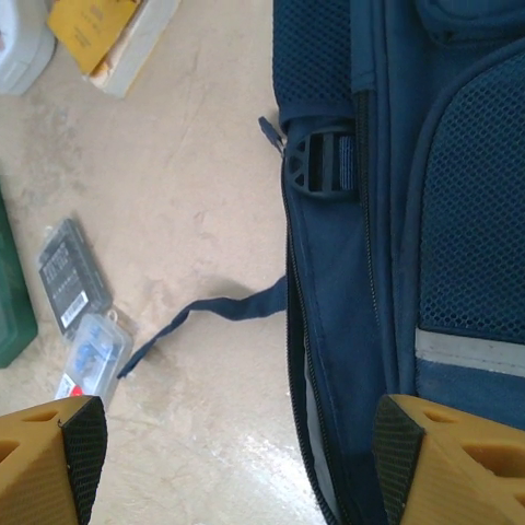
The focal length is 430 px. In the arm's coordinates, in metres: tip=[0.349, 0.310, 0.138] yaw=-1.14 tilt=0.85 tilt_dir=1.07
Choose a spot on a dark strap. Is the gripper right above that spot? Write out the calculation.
Dark strap: at (267, 301)
Going straight down, the gripper lands at: (380, 380)
Gap right in the image ≈ -0.065 m
Gap up in the image ≈ 0.036 m
Image right, in the arm's axes = (cos(yaw), sin(yaw)) = (cos(-1.14), sin(-1.14)) = (0.418, -0.909)
Image up, in the arm's axes = (-sin(yaw), cos(yaw)) = (0.909, 0.418)
Move = gap right · image right + gap up · image up = -0.065 · (0.418, -0.909) + 0.036 · (0.909, 0.418) = (0.006, 0.074) m
Goal = tip + move = (0.349, 0.310) + (0.006, 0.074) = (0.355, 0.384) m
Length of the move = √(0.006² + 0.074²) = 0.074 m
Lined up (within 0.02 m)? 0.074 ≥ 0.02, so no
